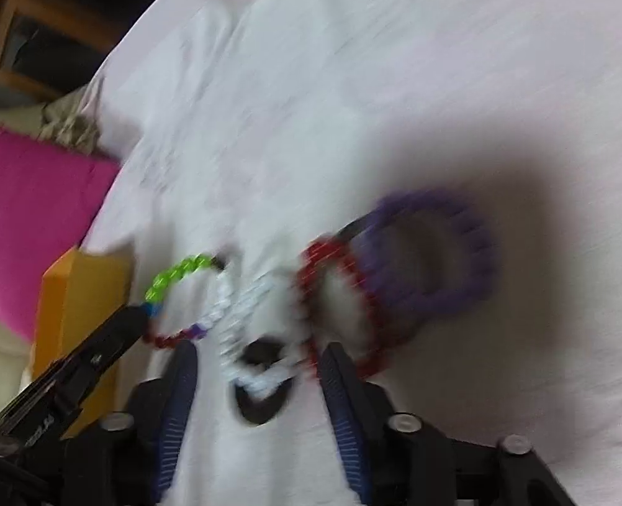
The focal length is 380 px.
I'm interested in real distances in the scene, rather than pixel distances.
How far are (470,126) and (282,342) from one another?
0.141m

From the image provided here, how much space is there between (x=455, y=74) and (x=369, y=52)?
0.231ft

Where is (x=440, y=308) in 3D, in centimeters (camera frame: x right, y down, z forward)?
(5.0, 2.1, 14.1)

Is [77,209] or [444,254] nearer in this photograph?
[444,254]

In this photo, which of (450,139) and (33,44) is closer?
(450,139)

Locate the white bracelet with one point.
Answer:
(247, 309)

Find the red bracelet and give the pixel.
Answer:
(338,303)

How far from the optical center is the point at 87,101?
65.4 cm

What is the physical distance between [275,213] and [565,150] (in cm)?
16.4

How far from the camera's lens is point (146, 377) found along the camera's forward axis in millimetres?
285

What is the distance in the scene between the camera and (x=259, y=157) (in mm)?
259

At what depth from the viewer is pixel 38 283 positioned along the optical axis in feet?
1.767

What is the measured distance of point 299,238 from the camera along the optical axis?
211mm

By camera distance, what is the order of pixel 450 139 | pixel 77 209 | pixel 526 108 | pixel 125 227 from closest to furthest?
pixel 526 108, pixel 450 139, pixel 125 227, pixel 77 209

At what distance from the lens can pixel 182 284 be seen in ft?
0.948

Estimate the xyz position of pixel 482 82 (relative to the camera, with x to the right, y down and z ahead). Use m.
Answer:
(0.085, -0.080, 0.157)

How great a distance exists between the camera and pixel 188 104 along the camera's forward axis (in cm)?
41.2

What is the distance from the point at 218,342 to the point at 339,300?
9.4cm

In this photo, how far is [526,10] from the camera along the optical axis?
14.6cm
